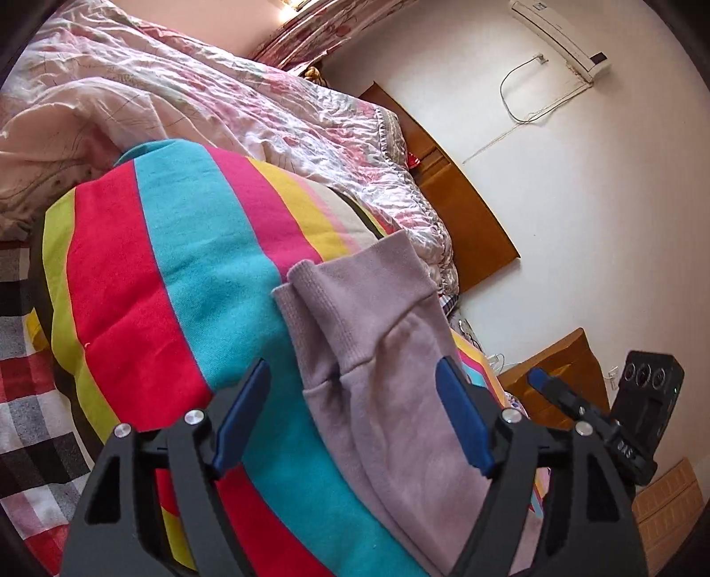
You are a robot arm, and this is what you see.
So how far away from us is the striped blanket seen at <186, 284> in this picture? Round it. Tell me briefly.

Close to 0.12 m.

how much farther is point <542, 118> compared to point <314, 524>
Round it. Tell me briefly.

by 1.04 m

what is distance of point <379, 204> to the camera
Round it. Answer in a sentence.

I'd estimate 1.14 m.

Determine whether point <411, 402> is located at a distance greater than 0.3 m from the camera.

No

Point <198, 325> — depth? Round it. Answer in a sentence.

I'd say 0.12 m.

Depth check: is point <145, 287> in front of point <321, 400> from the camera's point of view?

Yes

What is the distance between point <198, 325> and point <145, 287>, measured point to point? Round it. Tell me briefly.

Around 0.04 m, point to point.

